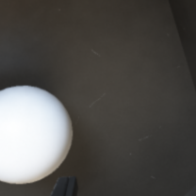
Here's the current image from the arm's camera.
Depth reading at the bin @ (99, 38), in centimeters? ~16.9cm
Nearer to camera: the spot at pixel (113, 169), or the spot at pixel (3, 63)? the spot at pixel (3, 63)
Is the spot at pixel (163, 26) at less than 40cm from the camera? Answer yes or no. yes
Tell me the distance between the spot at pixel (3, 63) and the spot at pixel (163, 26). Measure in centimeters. ~6.5cm
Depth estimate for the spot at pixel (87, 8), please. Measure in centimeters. ~16.0cm
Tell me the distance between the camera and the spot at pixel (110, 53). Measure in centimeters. ~17.4cm
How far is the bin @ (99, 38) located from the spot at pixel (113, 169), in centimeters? ~7.4cm
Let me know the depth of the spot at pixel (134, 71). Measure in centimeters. ~18.1cm
